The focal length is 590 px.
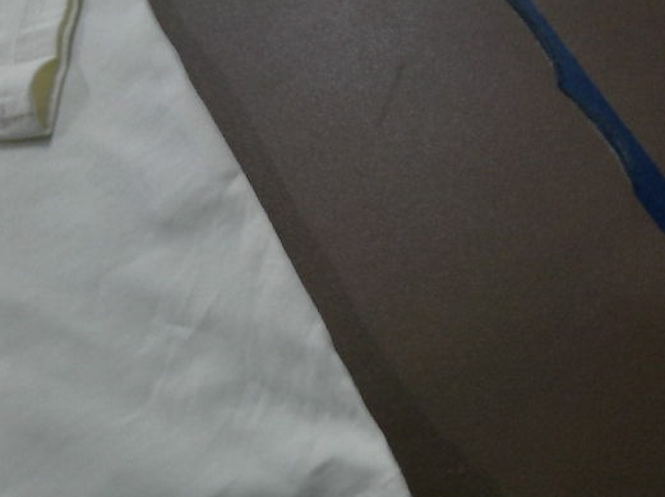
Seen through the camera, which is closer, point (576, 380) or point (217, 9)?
point (576, 380)

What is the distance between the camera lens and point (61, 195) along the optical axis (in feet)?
0.679

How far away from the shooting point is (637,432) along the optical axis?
152mm

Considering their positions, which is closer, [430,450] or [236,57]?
[430,450]

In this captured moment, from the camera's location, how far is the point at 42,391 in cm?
18.8

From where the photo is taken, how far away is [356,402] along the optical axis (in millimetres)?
163

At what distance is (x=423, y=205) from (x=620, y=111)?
0.067 metres

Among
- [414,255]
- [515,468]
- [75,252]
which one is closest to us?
[515,468]

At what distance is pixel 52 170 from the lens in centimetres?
21.1

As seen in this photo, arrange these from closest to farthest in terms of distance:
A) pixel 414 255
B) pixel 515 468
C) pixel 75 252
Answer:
pixel 515 468 < pixel 414 255 < pixel 75 252

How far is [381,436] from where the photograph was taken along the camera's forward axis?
0.520 ft

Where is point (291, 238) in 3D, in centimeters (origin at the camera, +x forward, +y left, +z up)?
(18.8, 1.3, 0.3)

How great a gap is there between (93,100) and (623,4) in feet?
0.602

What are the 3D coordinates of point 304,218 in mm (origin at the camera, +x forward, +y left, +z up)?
(189, 9, 10)

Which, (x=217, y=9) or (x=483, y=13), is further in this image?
(x=217, y=9)

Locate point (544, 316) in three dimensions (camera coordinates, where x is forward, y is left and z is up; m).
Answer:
(0.166, -0.060, -0.019)

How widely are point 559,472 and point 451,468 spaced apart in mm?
28

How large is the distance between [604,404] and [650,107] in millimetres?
91

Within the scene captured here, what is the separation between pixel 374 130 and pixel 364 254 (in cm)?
4.2

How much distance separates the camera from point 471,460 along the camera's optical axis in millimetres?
159

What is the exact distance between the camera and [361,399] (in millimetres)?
165

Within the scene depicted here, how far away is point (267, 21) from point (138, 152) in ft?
0.215

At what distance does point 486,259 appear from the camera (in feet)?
0.570
